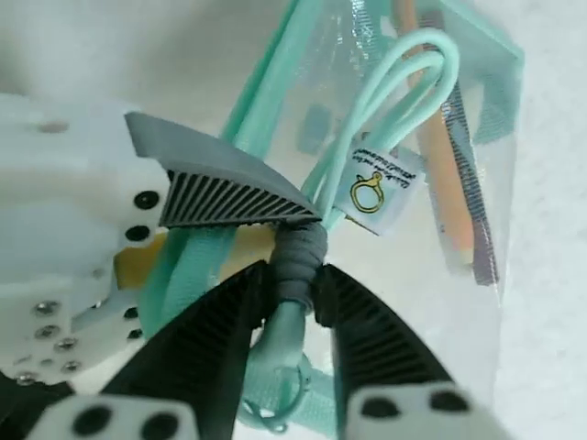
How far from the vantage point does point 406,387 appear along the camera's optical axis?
8.1 centimetres

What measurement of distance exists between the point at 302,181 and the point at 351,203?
0.095 meters

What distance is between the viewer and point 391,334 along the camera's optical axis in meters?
0.100

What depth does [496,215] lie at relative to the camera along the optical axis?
9.98 inches

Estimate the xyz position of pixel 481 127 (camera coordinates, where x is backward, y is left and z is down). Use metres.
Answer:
(-0.240, -0.103, -0.053)

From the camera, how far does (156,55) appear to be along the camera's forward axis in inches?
8.79

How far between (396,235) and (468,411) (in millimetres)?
183

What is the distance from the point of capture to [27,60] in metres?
0.220

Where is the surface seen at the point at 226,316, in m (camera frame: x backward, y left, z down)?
(-0.107, 0.020, 0.025)

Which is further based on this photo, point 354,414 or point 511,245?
point 511,245

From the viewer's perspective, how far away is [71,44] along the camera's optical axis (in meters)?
0.219

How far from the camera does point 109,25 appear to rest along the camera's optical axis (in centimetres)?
21.9

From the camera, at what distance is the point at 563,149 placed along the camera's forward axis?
0.247 meters

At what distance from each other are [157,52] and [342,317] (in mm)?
185

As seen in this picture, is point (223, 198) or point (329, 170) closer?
point (223, 198)

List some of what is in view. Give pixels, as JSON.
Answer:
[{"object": "pencil", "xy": [431, 148]}, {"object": "clear pouch", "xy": [404, 230]}, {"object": "dark pen", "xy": [472, 203]}]

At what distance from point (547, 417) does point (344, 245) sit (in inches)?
7.72

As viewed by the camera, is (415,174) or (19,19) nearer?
(415,174)
